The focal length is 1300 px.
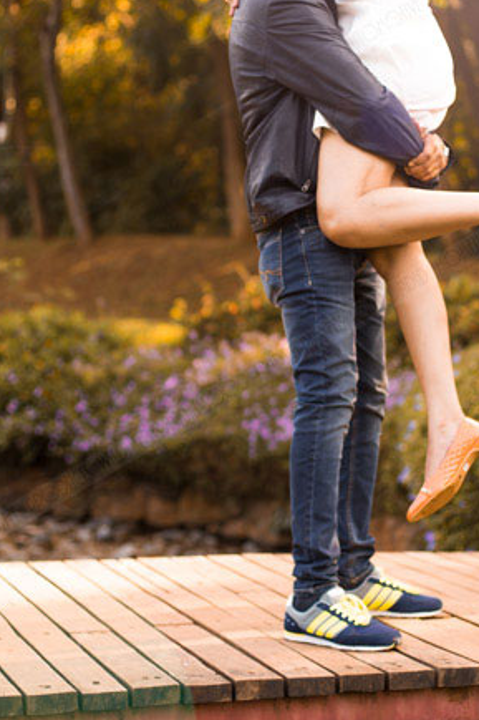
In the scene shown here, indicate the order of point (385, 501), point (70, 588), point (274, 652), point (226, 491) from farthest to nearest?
point (226, 491) → point (385, 501) → point (70, 588) → point (274, 652)

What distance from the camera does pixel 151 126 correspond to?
1996cm

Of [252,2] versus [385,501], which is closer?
[252,2]

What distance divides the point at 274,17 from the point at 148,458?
5.56 meters

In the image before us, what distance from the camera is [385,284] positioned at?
3085 mm

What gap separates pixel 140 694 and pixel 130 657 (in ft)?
0.81

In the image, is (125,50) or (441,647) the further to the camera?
(125,50)

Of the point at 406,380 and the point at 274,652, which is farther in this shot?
the point at 406,380

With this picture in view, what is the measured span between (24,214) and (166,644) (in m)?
19.2

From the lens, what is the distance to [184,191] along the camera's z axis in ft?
63.9

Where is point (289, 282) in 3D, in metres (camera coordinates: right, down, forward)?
(0.11, -0.17, 2.86)

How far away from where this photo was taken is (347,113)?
275 centimetres

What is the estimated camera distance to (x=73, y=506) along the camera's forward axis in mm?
8418

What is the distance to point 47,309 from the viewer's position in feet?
31.0

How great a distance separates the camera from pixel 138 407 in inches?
330

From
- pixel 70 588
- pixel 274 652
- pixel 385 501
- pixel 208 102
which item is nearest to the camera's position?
pixel 274 652

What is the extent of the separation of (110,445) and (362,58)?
5635mm

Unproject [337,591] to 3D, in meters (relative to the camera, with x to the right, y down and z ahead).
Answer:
(0.22, 0.51, 2.90)

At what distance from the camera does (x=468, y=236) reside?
11134mm

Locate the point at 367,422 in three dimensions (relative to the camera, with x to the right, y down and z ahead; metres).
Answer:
(0.30, 0.15, 3.05)

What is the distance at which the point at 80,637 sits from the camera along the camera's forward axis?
2.94 meters

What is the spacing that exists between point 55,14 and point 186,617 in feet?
48.2

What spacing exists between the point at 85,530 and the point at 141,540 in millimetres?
438
